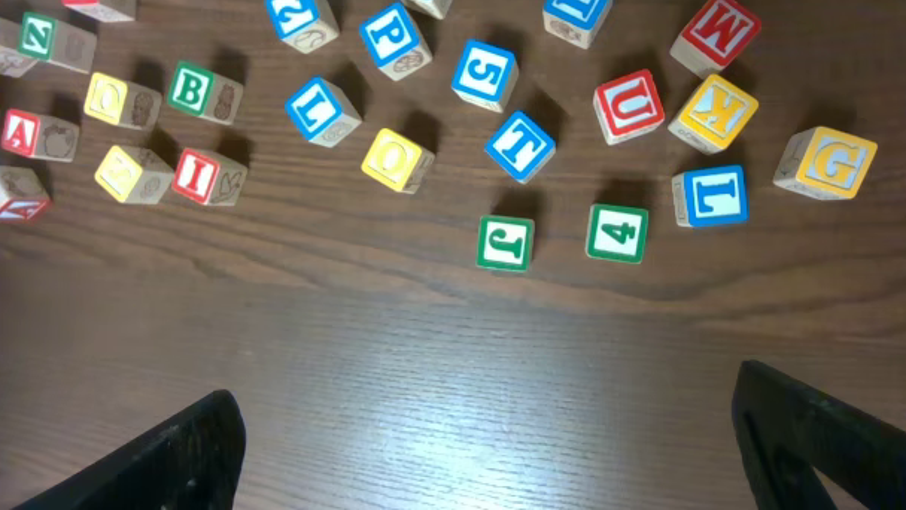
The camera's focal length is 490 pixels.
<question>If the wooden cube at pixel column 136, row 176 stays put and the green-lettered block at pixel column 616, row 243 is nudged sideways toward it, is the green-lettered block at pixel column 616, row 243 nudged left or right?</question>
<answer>Left</answer>
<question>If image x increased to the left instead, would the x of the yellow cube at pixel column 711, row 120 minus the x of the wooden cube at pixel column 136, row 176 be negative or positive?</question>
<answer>Negative</answer>
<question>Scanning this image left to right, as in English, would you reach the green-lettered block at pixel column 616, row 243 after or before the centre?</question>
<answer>After</answer>
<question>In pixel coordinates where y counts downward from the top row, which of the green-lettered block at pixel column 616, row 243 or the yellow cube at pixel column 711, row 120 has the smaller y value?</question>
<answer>The yellow cube</answer>
